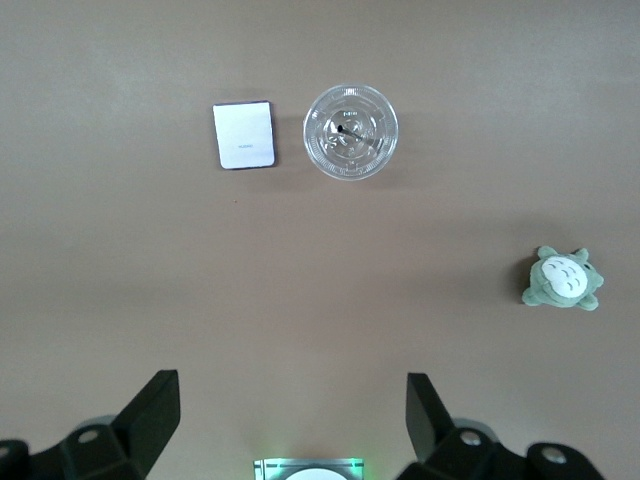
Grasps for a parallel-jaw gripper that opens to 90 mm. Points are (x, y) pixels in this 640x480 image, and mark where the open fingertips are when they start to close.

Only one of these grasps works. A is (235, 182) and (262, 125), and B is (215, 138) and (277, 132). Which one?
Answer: B

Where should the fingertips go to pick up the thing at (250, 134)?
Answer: [[214, 138], [278, 132]]

